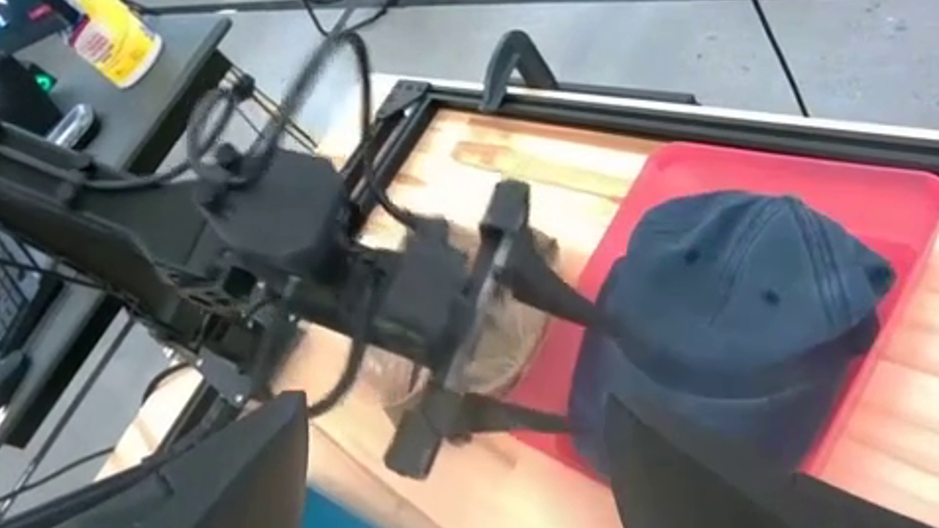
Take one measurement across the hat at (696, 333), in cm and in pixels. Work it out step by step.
Real size ≈ 15.3 cm
Endpoints: (606, 282), (829, 410)
Size in the image = √((829 - 606)² + (410 - 282)²) = 257 px
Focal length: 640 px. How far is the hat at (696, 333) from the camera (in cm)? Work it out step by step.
Depth = focal length · real size / size in the image = 640 · 15.3 / 257 = 38.1 cm
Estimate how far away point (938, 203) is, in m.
0.373
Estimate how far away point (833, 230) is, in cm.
36.1
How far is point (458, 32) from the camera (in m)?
2.401
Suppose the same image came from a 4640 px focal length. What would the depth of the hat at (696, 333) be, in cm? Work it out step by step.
Depth = focal length · real size / size in the image = 4640 · 15.3 / 257 = 276.2 cm
